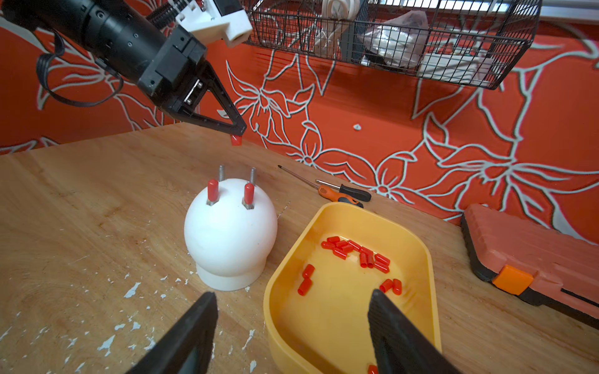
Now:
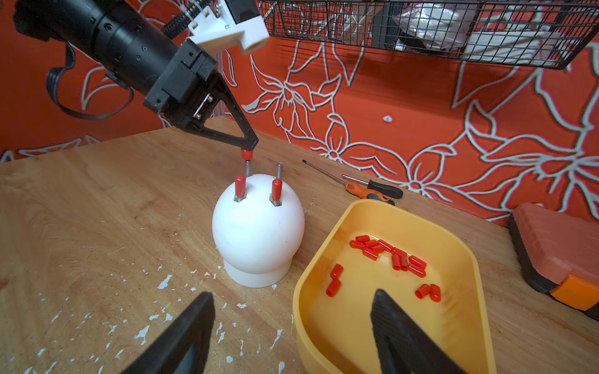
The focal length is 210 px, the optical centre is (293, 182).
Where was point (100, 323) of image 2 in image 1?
[58, 337]
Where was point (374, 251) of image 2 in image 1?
[343, 251]
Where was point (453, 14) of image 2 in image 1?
[408, 37]
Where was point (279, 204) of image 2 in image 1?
[251, 207]
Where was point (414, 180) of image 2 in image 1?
[381, 185]
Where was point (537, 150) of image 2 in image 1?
[481, 157]
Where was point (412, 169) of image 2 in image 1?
[380, 174]
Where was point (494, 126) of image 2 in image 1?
[447, 136]
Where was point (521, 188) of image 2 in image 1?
[470, 191]
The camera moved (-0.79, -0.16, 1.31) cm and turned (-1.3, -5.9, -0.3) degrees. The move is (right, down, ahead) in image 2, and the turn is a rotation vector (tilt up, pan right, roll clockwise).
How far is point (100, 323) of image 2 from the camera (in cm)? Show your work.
Match in image 1: (58, 337)
Lens distortion: small, but non-square pixels can throw off triangulation
Estimated depth ≈ 22.1 cm
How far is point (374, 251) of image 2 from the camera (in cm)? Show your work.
Match in image 1: (343, 251)
Lens distortion: small
Without the rotation = (343, 251) rotated by (1.3, 5.9, 0.3) degrees = (366, 248)
Disparity in x = 366 - 374 = -8 px, too small to triangulate
Estimated depth ≈ 33.4 cm
